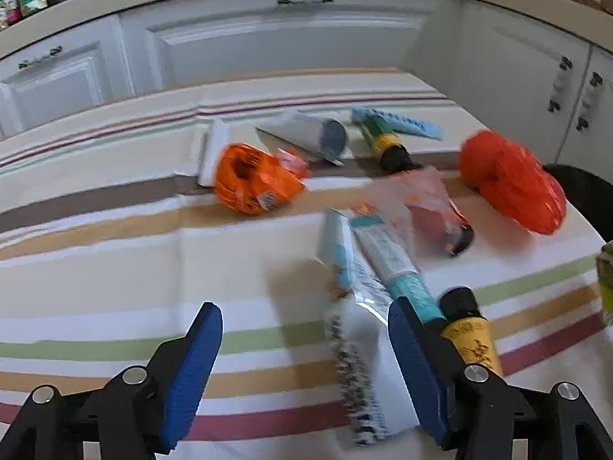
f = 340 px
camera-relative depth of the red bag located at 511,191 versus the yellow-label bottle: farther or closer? farther
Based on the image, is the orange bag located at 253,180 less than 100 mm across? yes
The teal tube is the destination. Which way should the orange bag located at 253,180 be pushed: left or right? right
